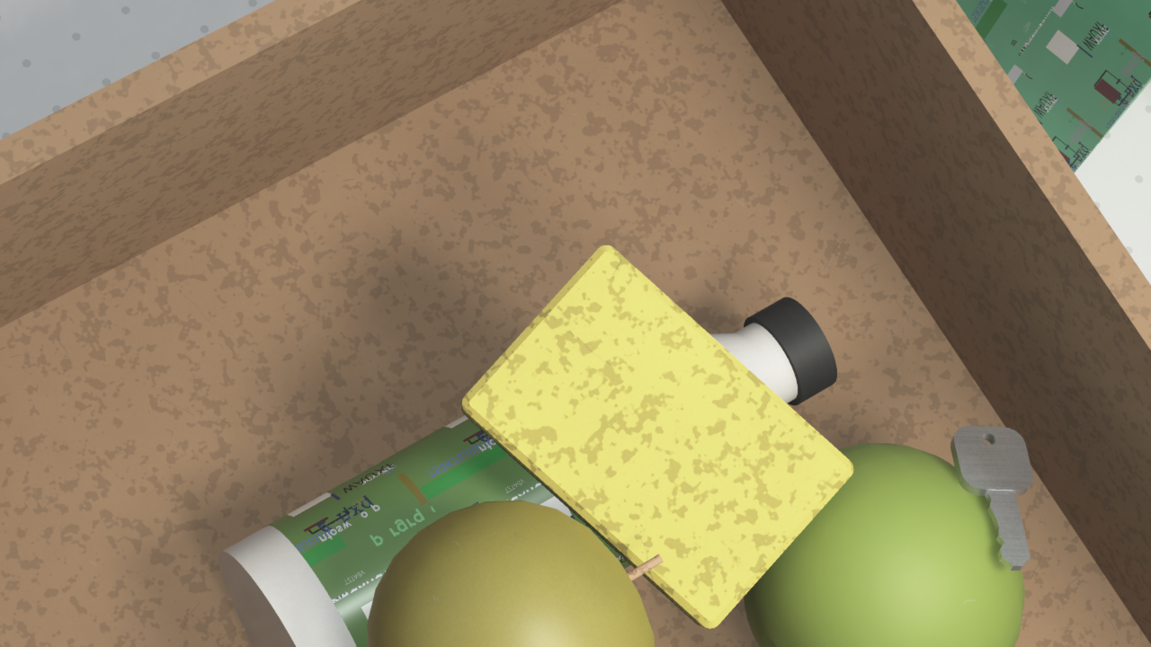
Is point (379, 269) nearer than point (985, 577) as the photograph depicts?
No

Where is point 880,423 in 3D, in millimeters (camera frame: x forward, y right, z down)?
(1023, 94, 31)

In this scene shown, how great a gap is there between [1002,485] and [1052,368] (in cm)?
5.2

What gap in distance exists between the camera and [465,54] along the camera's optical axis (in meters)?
1.013

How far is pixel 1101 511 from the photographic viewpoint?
99.7cm

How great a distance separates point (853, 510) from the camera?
930 millimetres

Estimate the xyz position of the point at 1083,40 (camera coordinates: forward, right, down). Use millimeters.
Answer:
(995, 152, -85)

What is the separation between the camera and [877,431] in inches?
40.25

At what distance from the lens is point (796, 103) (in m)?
1.049

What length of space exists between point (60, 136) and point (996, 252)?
0.276 metres

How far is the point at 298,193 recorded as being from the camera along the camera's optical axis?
3.344 ft

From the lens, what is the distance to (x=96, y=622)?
967 millimetres

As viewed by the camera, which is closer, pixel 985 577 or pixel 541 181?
pixel 985 577

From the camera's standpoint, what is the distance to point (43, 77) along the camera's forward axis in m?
1.022

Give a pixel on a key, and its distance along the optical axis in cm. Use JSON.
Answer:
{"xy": [996, 483], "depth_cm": 94.3}

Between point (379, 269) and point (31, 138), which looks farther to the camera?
point (379, 269)

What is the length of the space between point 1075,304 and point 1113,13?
0.091 metres

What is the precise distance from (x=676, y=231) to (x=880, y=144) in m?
0.071
